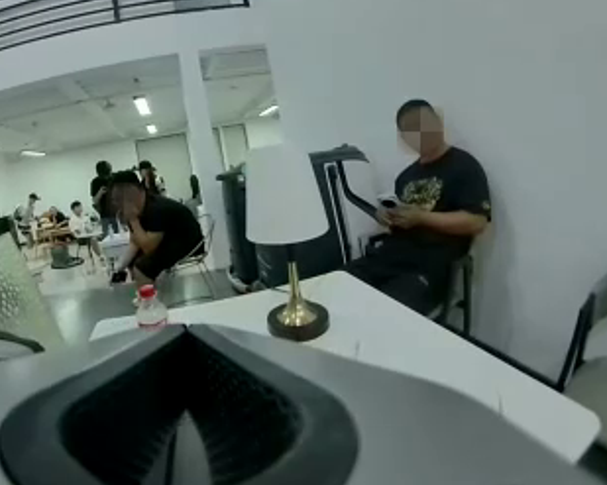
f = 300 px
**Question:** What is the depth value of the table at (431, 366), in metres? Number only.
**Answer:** 0.50

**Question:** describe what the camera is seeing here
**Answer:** A gripper faces a white table with a lamp and a bottle on it, with two people in black sitting nearby and more people at tables in the background.

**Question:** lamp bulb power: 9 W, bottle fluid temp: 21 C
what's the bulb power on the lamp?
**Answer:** The lamp's bulb power is 9 W.

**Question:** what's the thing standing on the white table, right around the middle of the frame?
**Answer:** a table lamp

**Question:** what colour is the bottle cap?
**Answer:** red

